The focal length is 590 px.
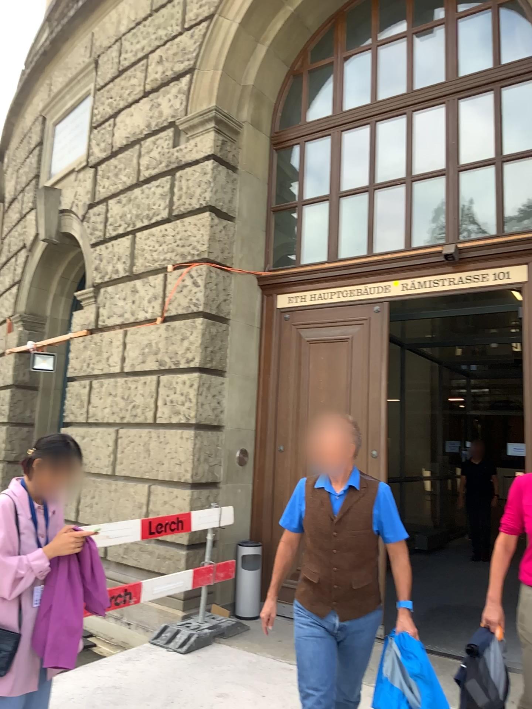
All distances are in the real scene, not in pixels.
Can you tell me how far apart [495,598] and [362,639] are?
66cm

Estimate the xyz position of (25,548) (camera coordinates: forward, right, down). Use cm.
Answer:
(223, -92, 74)

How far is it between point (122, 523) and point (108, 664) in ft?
3.12

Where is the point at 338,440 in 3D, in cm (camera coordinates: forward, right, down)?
(269, 32, 40)

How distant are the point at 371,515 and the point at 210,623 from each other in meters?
2.75

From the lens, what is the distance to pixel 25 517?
2.26 meters

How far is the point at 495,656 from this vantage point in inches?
106

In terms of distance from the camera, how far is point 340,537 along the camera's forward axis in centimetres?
264

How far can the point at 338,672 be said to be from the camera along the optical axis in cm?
259

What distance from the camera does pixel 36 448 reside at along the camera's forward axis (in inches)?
91.7

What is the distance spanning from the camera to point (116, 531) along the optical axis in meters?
4.06

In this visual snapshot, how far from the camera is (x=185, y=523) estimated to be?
4.51 m

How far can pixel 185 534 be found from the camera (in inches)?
177

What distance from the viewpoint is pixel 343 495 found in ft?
8.82

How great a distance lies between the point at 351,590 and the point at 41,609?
4.27 ft

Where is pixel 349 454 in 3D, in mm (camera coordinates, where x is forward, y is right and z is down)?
(2719, 378, 469)
